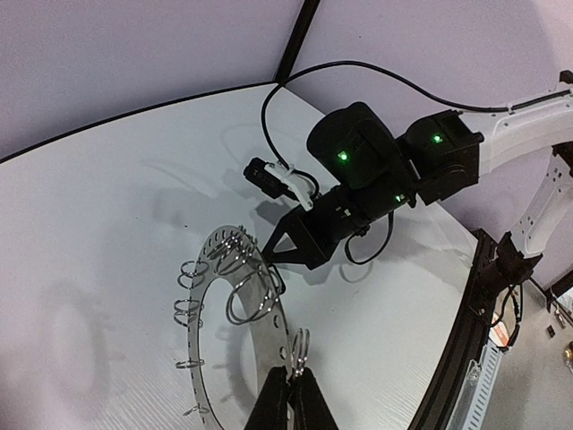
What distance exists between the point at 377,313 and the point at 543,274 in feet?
1.953

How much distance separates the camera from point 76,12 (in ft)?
1.103

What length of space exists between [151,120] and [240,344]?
45.1cm

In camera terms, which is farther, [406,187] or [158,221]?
[158,221]

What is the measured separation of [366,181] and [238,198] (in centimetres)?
25.3

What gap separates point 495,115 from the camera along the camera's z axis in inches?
10.33

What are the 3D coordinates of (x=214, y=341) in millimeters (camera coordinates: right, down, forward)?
(-75, 141, 323)

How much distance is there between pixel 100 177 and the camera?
41.8 cm

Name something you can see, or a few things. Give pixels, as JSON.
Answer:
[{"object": "keyring", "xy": [271, 333]}]

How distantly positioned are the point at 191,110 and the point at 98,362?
20.43 inches

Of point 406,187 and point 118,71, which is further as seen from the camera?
point 118,71

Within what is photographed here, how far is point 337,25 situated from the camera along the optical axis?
70.3 cm

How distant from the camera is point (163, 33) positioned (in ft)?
1.628

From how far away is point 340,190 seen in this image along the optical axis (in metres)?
0.331

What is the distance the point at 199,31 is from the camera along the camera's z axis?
555mm

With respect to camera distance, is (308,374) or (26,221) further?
(26,221)

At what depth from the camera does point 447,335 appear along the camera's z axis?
0.429 meters

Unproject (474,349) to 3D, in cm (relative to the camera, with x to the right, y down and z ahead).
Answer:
(33.4, 22.8, 42.3)
